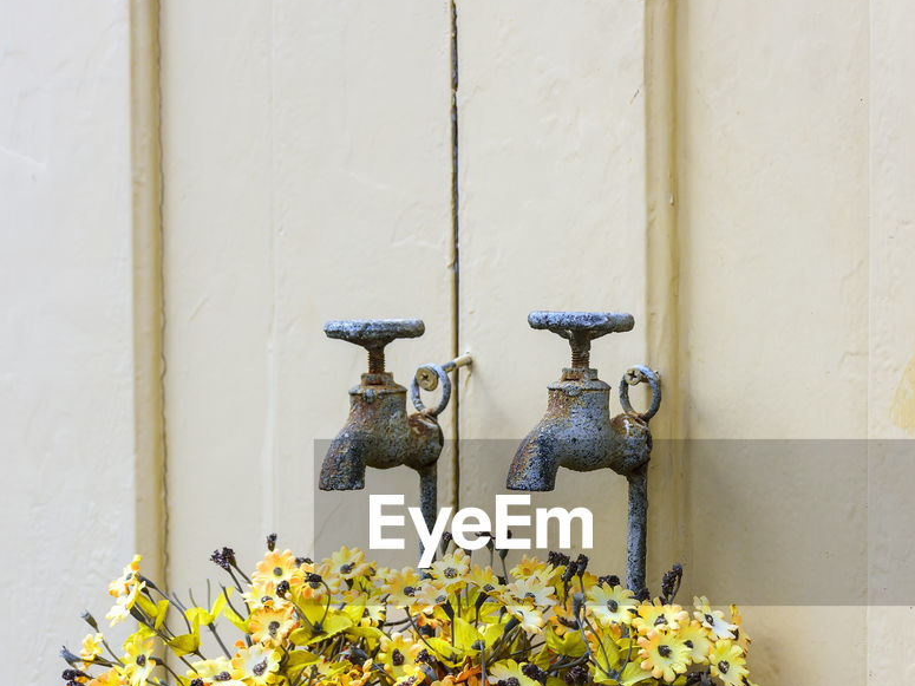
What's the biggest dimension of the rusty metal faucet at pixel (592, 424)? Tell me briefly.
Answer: 0.16 m.
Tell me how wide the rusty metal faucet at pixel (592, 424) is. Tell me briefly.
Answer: Around 0.07 m, I'd say.
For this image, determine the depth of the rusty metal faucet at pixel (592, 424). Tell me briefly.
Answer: About 1.35 m.
